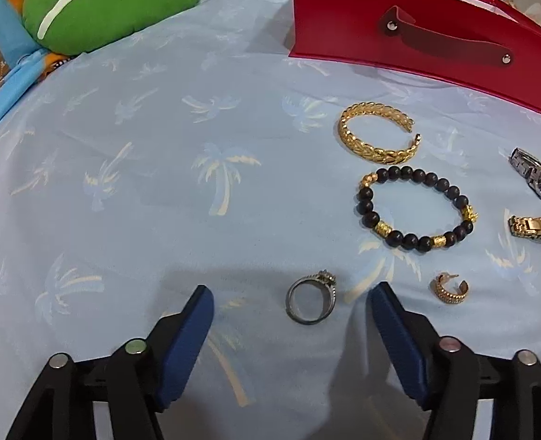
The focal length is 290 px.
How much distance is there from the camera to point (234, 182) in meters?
0.165

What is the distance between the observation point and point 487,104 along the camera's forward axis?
212mm

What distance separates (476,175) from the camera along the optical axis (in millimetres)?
158

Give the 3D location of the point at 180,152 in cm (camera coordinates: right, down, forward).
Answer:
(-6.0, -4.4, 18.4)

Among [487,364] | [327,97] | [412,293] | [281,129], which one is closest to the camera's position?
[487,364]

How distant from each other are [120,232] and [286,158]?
0.354 feet

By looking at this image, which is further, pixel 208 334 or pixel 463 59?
pixel 463 59

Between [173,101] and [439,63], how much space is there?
0.257 metres

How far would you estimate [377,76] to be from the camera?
23.5cm

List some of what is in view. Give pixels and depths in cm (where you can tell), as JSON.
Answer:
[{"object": "black bead bracelet", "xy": [415, 205]}, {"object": "gold earring", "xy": [450, 288], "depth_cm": 11.7}, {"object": "silver watch", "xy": [537, 180], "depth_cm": 14.3}, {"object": "light blue palm-print cloth", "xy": [102, 198], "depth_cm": 16.6}, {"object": "gold cuff", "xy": [377, 133], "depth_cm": 18.5}, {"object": "silver ring", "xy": [310, 297]}]

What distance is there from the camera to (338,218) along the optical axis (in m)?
0.146

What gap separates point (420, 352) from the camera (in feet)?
0.232

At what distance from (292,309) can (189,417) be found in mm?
66

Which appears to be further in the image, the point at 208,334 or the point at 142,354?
the point at 208,334

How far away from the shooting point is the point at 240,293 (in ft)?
0.417

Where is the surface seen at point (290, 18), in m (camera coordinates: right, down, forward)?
(0.025, -0.289, 0.344)

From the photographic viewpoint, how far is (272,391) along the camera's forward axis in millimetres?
101

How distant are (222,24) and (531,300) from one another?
45.0cm
